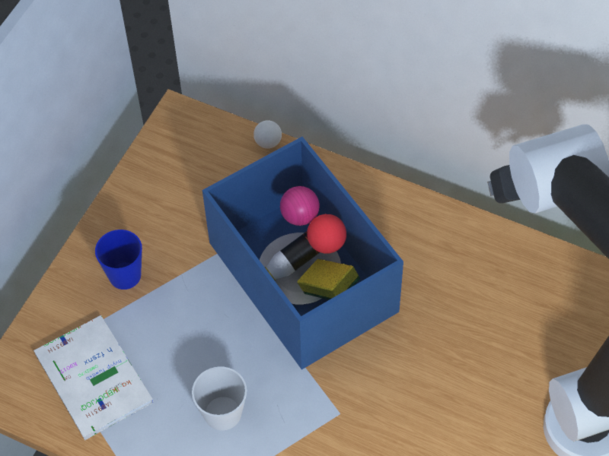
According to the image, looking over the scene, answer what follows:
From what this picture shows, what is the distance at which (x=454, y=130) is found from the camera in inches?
97.13

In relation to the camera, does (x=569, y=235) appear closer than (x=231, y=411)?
No

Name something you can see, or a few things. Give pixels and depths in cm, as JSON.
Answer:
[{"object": "cup", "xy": [120, 258], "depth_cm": 245.4}, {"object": "book", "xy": [93, 377], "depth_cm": 233.5}]

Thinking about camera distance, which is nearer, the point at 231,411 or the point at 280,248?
the point at 231,411

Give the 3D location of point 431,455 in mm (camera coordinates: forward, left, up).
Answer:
(2266, -205, -369)

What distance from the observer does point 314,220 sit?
235.2 centimetres

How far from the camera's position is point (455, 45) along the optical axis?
2281mm

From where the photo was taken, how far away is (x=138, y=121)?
2.82m

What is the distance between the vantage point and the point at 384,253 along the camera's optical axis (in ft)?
7.57

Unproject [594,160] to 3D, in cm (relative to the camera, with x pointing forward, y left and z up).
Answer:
(196.9, -40.7, 9.5)

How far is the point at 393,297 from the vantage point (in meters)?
2.35

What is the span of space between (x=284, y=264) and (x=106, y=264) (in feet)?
1.02

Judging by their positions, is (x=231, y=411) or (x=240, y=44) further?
(x=240, y=44)

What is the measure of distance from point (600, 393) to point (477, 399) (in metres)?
0.30

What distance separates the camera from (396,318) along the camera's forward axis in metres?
2.40

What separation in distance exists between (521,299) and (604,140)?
31.4cm

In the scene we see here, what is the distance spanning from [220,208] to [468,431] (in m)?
0.55

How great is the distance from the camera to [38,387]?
2.34 meters
